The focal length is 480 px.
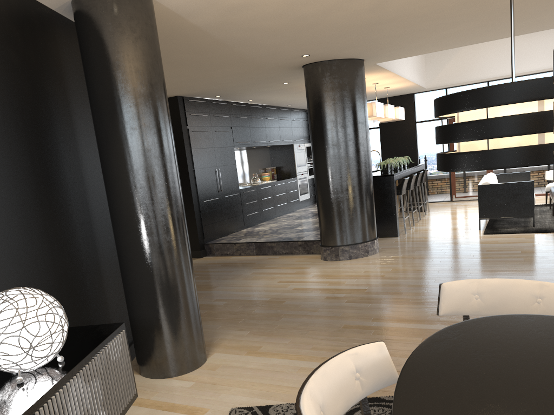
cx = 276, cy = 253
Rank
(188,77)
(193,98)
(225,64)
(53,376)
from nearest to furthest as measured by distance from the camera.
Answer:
(53,376) < (225,64) < (188,77) < (193,98)

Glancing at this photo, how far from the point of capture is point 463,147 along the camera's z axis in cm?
170

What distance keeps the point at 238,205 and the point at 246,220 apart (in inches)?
17.1

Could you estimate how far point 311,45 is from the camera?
5386mm

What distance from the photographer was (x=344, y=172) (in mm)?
6634

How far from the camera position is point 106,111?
10.7 feet

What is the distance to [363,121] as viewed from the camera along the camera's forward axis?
6667 mm

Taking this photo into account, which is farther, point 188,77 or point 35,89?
point 188,77

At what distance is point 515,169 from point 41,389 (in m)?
13.5

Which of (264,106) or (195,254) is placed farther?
(264,106)

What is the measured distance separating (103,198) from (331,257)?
149 inches

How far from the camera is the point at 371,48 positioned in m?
5.91

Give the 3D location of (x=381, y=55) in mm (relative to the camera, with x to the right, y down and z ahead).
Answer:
(1411, -2677, 6472)

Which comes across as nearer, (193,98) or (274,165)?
(193,98)

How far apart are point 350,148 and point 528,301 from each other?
4.59 m

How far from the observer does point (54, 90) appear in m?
3.26

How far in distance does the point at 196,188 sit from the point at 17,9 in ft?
17.5

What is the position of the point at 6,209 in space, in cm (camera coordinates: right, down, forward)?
(-149, -24, 262)

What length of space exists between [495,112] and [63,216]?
8.91ft

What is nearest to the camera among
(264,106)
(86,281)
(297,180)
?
(86,281)

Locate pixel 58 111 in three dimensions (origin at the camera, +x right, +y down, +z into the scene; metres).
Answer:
(-1.50, -0.98, 3.28)

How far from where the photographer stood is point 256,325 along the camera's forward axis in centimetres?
457

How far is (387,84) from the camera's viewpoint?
9.45m
